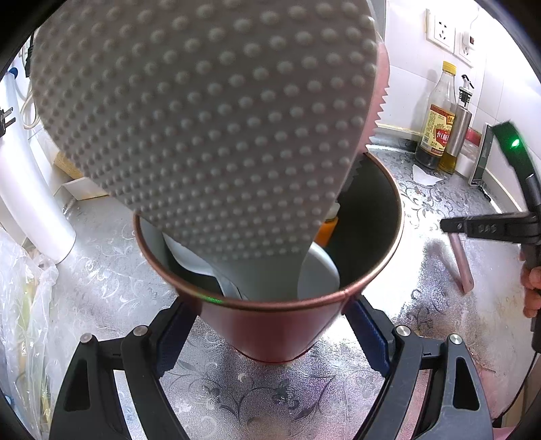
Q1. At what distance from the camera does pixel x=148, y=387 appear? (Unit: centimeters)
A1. 4.6

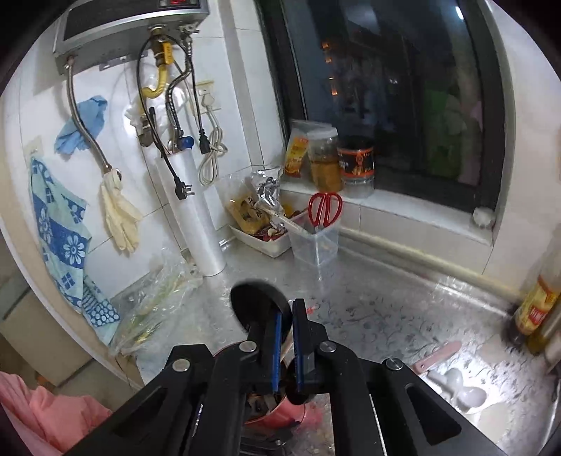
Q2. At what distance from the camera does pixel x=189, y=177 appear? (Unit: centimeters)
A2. 37.9

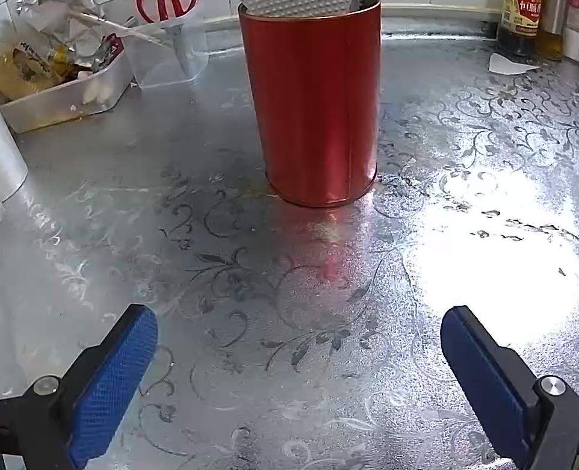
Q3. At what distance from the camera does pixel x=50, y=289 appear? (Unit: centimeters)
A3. 24.3

